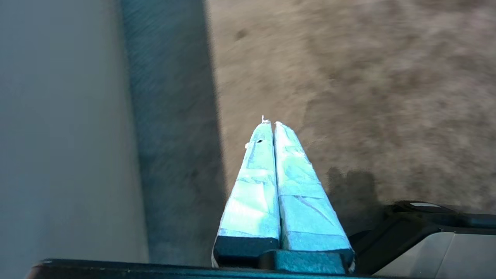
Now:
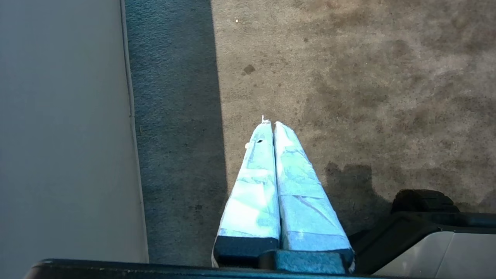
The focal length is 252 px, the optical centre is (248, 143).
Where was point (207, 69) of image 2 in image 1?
[198, 35]
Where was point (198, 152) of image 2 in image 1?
[192, 119]
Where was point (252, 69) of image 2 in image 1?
[244, 34]
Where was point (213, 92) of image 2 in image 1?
[205, 59]
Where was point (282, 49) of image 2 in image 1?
[274, 13]
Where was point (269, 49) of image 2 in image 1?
[261, 14]
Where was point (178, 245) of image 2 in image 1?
[175, 214]
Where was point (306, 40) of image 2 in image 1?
[297, 3]
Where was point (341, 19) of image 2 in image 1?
out of view
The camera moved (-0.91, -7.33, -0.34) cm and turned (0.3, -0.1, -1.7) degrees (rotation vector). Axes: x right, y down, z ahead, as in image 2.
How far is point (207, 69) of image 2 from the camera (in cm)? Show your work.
In image 1: (198, 35)
Lens distortion: small
Without the rotation = (198, 35) rotated by (-0.3, 0.1, 1.7) degrees = (202, 35)
Parallax in y = 35 − 69 = -34 px
Pixels from centre = 35 − 143 = -108 px
Depth = (focal length × move down − pixels from centre × move ahead) ÷ parallax = (252 × (-7.33) − (-108) × (-0.34)) ÷ (-34) = (-1847.16 − 36.72) ÷ (-34) = -1883.88 ÷ (-34) = 55.4 cm
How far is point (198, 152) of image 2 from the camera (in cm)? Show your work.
In image 1: (192, 119)
Lens distortion: small
Without the rotation = (192, 119) rotated by (-0.3, 0.1, 1.7) degrees = (193, 119)
Parallax in y = 119 − 152 = -33 px
Pixels from centre = 119 − 143 = -24 px
Depth = (focal length × move down − pixels from centre × move ahead) ÷ parallax = (252 × (-7.33) − (-24) × (-0.34)) ÷ (-33) = (-1847.16 − 8.16) ÷ (-33) = -1855.32 ÷ (-33) = 56.2 cm
